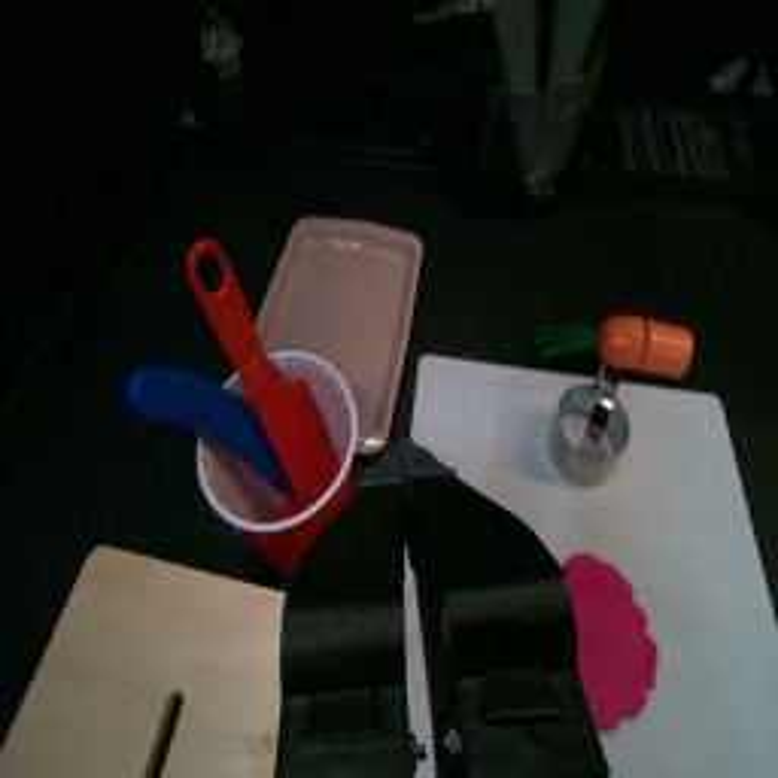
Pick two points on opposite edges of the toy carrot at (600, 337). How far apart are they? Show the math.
Physical span ≈ 12.1 cm
Edges: (543, 328), (690, 352)
Span in pixels = sqrt((690 - 543)^2 + (352 - 328)^2) = 149 px
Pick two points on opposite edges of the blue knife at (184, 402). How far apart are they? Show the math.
Physical span ≈ 9.0 cm
Edges: (132, 375), (269, 447)
Span in pixels = sqrt((269 - 132)^2 + (447 - 375)^2) = 155 px
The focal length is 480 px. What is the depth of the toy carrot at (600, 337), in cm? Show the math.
Distance from the camera = focal length * physical span / span in pixels = 480 * 12.1 / 149 = 39.0 cm
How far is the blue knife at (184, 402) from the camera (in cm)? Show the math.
Distance from the camera = focal length * physical span / span in pixels = 480 * 9.0 / 155 = 27.9 cm
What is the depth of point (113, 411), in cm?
41.5
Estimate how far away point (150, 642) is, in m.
0.233
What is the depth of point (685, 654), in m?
0.319
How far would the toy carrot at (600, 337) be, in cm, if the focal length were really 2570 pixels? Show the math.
Distance from the camera = focal length * physical span / span in pixels = 2570 * 12.1 / 149 = 208.7 cm
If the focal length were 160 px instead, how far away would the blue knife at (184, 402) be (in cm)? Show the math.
Distance from the camera = focal length * physical span / span in pixels = 160 * 9.0 / 155 = 9.3 cm
